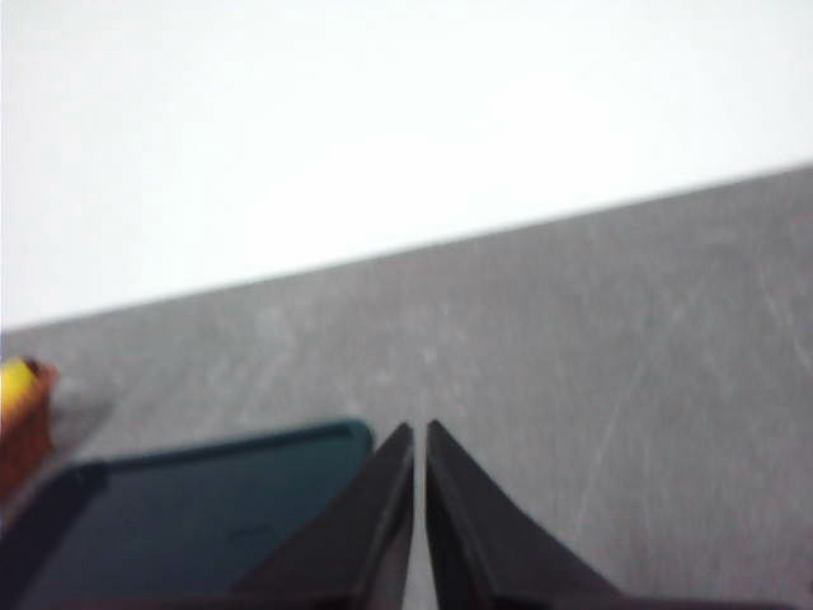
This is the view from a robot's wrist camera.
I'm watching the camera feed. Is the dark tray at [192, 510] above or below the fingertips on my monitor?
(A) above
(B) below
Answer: (B)
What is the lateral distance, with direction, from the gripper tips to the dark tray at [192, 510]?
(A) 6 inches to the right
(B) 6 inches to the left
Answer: (B)
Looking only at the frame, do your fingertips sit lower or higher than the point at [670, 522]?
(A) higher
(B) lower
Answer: (A)
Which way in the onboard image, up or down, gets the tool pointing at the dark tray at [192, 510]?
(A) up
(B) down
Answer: (B)
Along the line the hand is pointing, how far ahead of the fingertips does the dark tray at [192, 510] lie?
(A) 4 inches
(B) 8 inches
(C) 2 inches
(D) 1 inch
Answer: (B)
